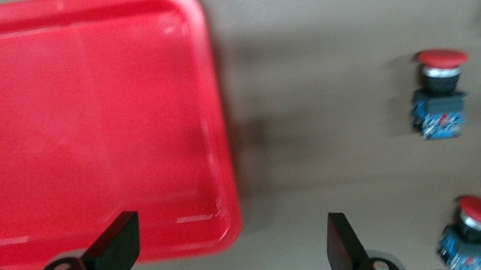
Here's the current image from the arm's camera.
Compared with the red button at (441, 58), is the red tray at (106, 123) down or up in the picture?
down

The gripper should back off from the red tray at (106, 123); which way should it move sideways?
right

gripper needs to line up with the red button. which way should it move sideways, left or right?
right

